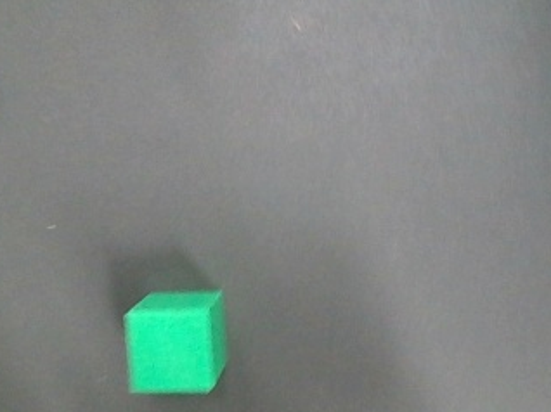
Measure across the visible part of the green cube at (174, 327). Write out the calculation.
Actual size ≈ 4.5 cm
Edges: (173, 291), (177, 393)
Size in pixels = √((177 - 173)² + (393 - 291)²) = 102 px
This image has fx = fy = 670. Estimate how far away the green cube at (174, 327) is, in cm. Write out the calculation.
Depth = focal length · actual size / size in pixels = 670 · 4.5 / 102 = 29.6 cm
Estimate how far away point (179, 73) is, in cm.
29.6
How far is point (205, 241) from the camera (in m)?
0.305
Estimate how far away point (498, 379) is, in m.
0.304
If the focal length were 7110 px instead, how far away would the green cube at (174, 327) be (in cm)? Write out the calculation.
Depth = focal length · actual size / size in pixels = 7110 · 4.5 / 102 = 313.7 cm
